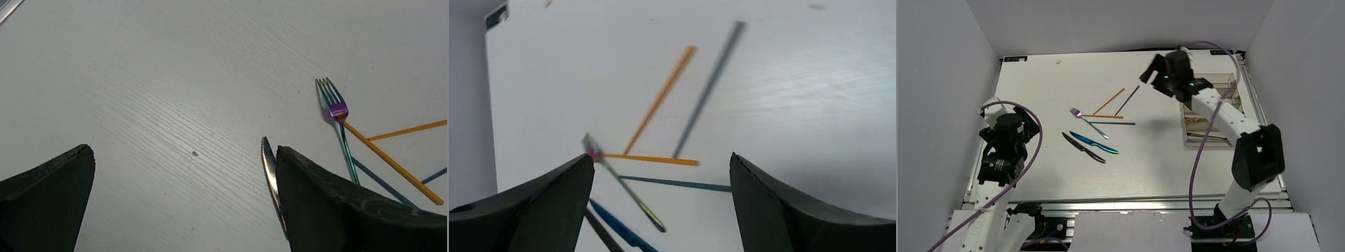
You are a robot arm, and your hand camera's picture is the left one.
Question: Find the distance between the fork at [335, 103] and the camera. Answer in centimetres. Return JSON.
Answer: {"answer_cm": 40.1}

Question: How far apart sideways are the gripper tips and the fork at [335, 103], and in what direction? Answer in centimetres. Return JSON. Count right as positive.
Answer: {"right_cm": 17.6}

